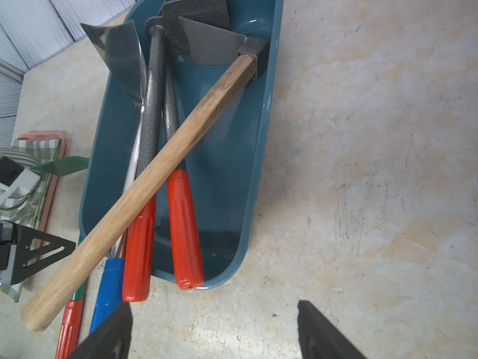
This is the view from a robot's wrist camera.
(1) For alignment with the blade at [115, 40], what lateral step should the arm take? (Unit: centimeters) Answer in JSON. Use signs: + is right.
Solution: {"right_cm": -13.1}
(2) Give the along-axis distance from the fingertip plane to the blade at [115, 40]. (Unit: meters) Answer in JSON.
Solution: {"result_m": 0.244}
